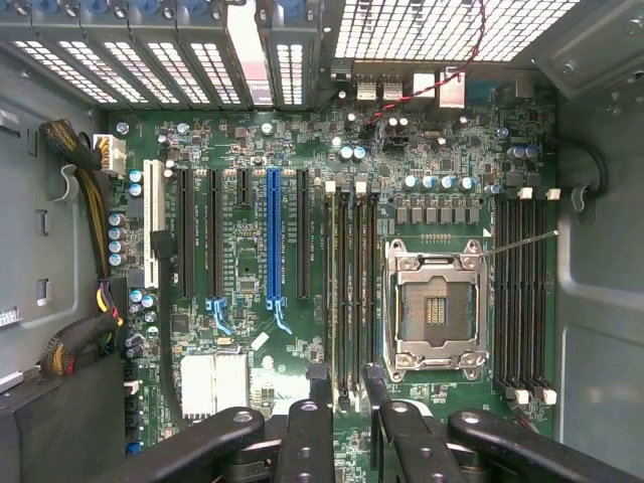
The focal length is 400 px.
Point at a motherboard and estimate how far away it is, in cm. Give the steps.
Position in the image: (307, 291)
Edge pixels: (130, 304), (553, 275)
Span in the image = sqrt((553 - 130)^2 + (304 - 275)^2) = 424 px
Physical span: about 30.8 cm
Distance = focal length * physical span / span in the image = 400 * 30.8 / 424 = 29.1 cm
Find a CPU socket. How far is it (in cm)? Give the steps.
Position in the image: (435, 292)
Edge pixels: (435, 254), (435, 369)
Span in the image = 369 - 254 = 115 px
Physical span: about 8.3 cm
Distance = focal length * physical span / span in the image = 400 * 8.3 / 115 = 28.9 cm
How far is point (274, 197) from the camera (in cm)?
27.4
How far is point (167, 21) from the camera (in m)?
0.169
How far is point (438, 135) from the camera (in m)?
0.282
